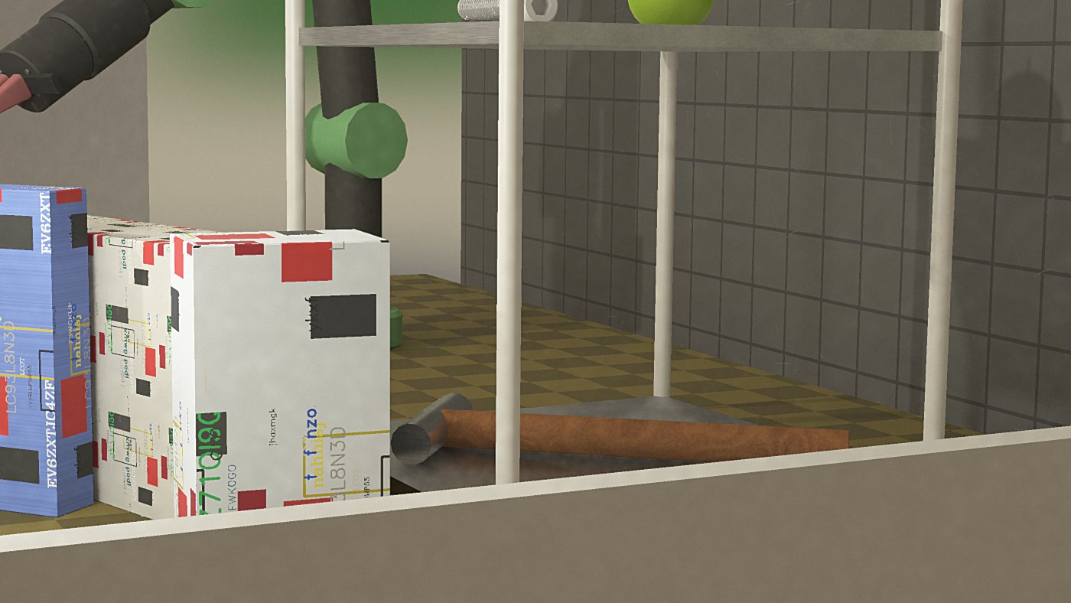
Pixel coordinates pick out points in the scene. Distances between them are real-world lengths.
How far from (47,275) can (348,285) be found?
211 millimetres

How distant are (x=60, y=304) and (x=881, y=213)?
0.735 m

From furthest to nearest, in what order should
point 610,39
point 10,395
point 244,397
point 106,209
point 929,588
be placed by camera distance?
point 106,209
point 10,395
point 610,39
point 244,397
point 929,588

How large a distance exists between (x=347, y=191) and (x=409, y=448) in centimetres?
54.4

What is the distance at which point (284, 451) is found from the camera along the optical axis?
91.2 centimetres

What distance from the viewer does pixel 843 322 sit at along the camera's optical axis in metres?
1.547

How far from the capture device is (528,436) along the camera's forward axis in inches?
45.58

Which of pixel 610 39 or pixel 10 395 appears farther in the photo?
pixel 10 395

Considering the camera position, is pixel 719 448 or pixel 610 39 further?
pixel 719 448

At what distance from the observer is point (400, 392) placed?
1.442 meters

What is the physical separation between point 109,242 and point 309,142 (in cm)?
61.6

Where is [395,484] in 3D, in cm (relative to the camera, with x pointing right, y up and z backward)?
(-8.6, -11.2, -109.5)

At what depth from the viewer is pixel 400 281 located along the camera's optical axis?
2179 millimetres

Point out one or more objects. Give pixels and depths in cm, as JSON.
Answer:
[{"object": "hammer", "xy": [604, 436], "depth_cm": 114.8}]

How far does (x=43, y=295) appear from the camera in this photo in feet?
3.351

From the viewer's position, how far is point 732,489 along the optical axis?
67.7cm

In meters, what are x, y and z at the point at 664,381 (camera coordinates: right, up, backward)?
(0.100, -0.062, -1.372)

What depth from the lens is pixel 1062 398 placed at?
1.307m
